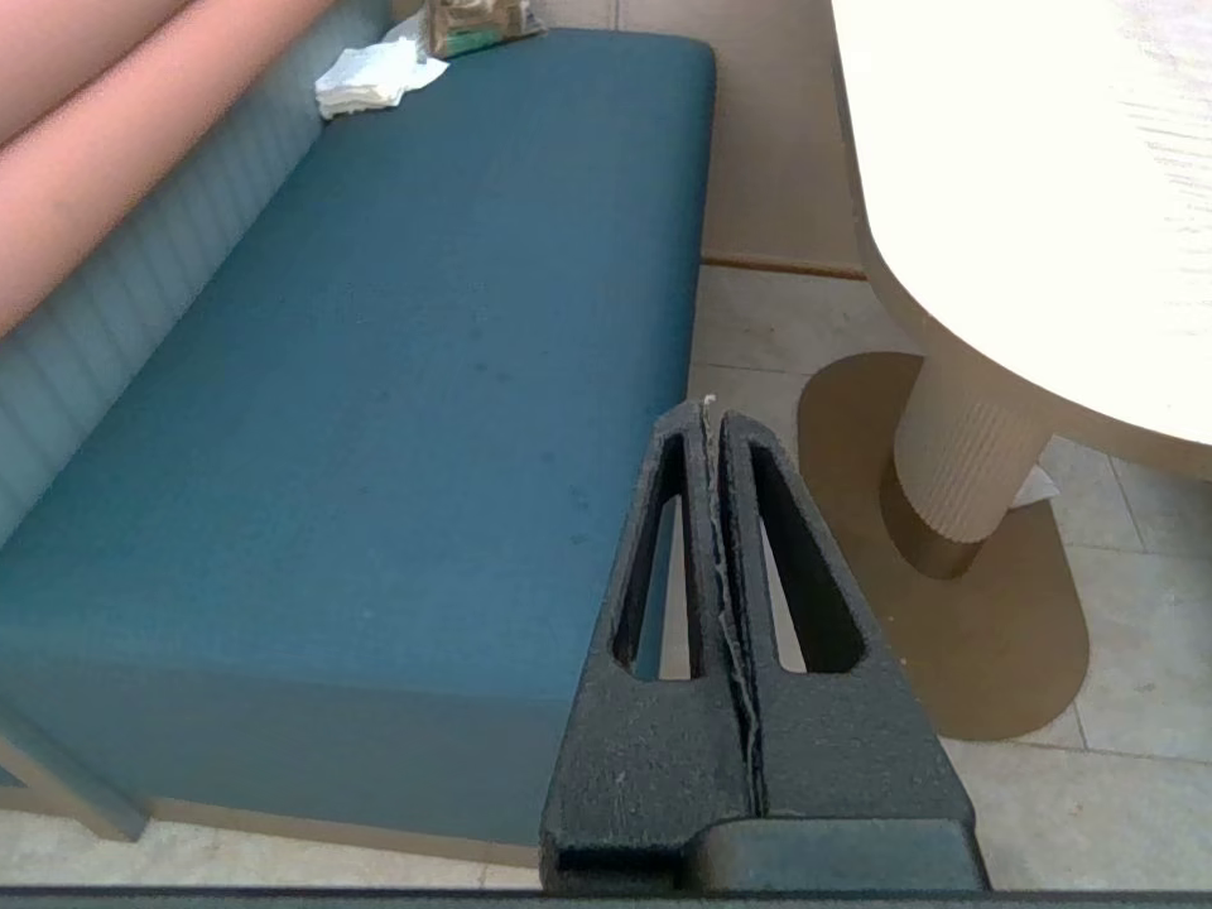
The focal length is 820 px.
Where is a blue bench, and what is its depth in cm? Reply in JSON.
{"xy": [390, 379], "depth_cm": 74.8}
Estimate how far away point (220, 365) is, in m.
0.754
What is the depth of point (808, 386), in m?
1.399
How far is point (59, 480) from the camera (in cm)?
65.3
